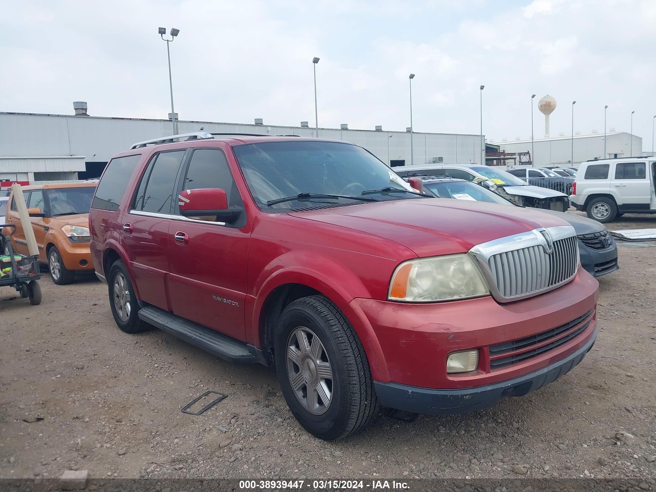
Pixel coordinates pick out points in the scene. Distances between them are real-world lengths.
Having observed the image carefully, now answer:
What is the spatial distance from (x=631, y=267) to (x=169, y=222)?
23.7 ft

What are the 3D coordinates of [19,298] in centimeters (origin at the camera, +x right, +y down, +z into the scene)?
(-466, 79, 793)

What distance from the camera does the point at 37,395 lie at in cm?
406

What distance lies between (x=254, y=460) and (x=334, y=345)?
33.5 inches

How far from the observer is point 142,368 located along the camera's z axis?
463 centimetres

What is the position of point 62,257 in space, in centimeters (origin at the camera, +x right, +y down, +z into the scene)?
(-433, 19, 854)

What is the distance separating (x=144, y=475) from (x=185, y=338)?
54.3 inches

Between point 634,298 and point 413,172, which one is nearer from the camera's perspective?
point 634,298

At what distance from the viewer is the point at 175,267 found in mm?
4316

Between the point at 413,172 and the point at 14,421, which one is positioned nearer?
the point at 14,421

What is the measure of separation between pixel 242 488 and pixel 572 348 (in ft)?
6.55

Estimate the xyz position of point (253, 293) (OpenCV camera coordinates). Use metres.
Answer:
(-0.50, 0.31, 3.47)

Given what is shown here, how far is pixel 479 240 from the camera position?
2822mm

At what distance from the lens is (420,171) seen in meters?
13.9

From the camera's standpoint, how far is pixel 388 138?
50.1 meters

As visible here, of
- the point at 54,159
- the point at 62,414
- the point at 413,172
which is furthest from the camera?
the point at 54,159

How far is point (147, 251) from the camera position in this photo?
4.73 metres

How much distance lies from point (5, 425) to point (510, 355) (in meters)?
3.29

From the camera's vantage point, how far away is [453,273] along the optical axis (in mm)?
2729

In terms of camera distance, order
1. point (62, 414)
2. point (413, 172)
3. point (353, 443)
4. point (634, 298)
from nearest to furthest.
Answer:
point (353, 443)
point (62, 414)
point (634, 298)
point (413, 172)

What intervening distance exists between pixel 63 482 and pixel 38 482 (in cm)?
15

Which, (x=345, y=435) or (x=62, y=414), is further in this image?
(x=62, y=414)

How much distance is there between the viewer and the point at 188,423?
11.6 ft
